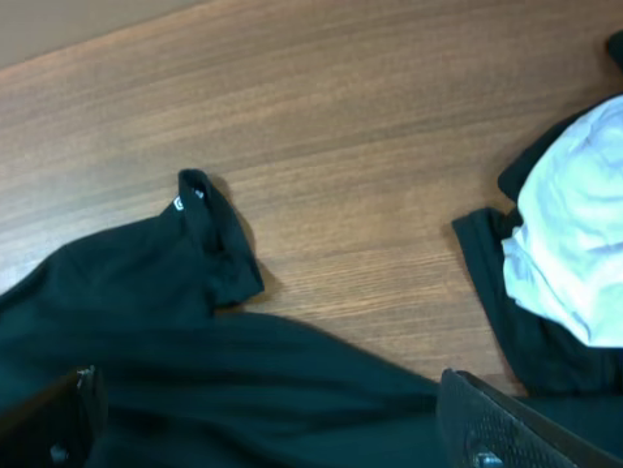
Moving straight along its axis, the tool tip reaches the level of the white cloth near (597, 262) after 18cm.
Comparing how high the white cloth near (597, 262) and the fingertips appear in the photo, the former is higher.
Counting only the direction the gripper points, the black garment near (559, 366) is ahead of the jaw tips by 16cm.
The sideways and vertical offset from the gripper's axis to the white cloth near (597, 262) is 22cm right and 6cm down.
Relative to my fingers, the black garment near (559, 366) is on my right.
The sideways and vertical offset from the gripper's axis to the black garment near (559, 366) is 20cm right and 13cm down.
